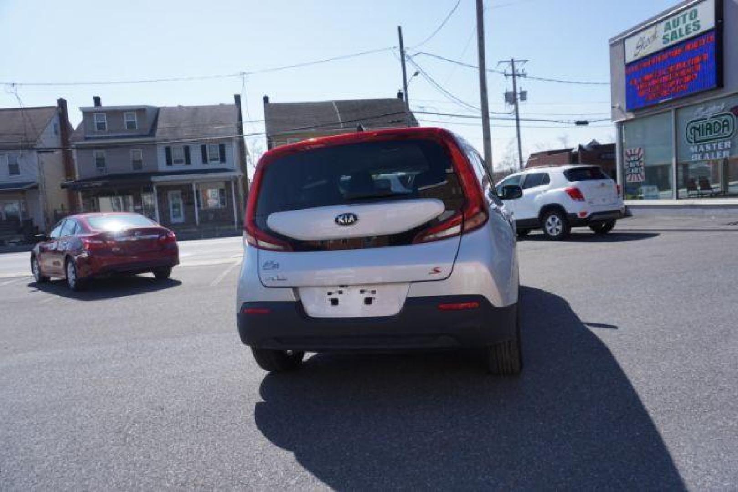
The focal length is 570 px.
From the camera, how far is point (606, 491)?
2510mm

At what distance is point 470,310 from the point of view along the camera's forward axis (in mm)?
3379

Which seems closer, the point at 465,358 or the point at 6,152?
the point at 465,358

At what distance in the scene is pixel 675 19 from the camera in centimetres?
1742

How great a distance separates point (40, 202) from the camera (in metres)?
39.2

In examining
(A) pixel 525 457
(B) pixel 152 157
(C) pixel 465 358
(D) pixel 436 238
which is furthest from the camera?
(B) pixel 152 157

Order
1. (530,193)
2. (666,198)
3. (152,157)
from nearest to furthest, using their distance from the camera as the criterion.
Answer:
(530,193), (666,198), (152,157)

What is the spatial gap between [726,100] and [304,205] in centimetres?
1669

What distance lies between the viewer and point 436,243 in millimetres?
3424

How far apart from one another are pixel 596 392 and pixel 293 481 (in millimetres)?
2025

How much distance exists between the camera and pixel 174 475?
290cm

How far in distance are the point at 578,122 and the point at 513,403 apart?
38.8m

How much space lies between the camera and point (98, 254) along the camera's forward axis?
9.77 metres

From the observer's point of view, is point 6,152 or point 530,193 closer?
point 530,193

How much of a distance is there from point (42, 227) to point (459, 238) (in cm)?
4206

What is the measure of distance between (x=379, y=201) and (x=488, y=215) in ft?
2.30

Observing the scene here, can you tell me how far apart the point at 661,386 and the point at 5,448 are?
4.08m

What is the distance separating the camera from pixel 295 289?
11.8 feet

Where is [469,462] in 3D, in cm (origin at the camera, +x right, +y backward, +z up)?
(50, -285, -109)

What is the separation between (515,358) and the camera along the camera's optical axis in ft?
12.8

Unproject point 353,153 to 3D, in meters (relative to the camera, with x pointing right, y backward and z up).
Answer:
(-0.11, -3.84, 0.63)

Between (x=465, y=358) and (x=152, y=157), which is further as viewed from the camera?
(x=152, y=157)

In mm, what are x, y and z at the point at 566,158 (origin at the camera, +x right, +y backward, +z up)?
(11375, -32719, 5031)
